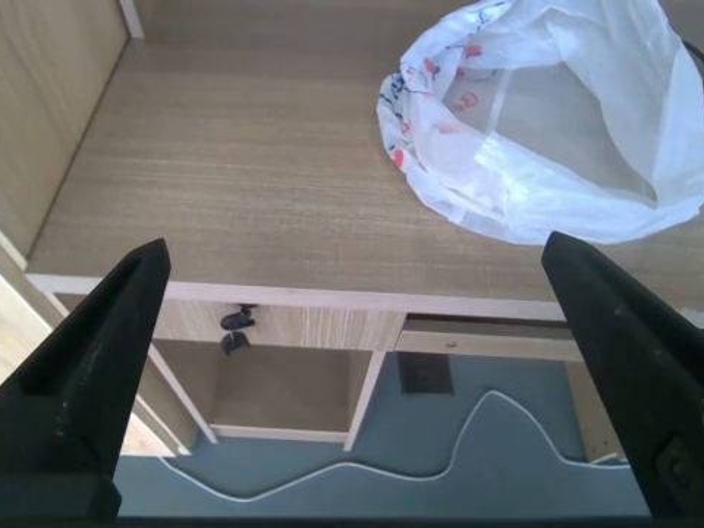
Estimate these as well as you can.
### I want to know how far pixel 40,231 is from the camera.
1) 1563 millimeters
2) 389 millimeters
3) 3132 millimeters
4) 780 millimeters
2

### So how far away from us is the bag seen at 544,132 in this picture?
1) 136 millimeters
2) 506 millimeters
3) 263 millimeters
2

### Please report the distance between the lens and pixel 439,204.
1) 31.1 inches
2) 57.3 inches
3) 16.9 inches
3

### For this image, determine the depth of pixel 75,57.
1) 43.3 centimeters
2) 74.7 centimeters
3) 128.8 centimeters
1

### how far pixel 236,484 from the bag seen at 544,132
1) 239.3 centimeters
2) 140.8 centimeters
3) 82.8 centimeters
3

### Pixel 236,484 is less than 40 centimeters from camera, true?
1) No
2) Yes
1

